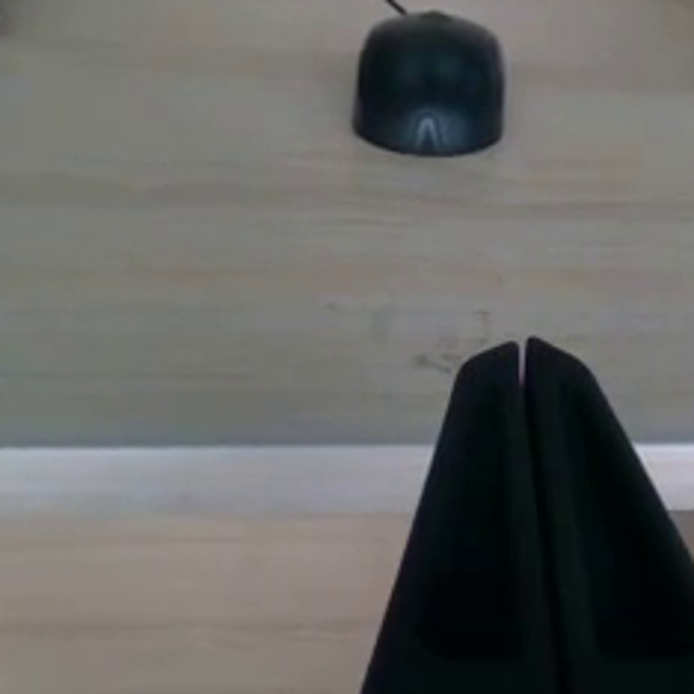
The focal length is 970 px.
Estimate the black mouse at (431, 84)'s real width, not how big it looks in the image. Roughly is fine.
51 mm.
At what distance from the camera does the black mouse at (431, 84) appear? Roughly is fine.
331 mm.
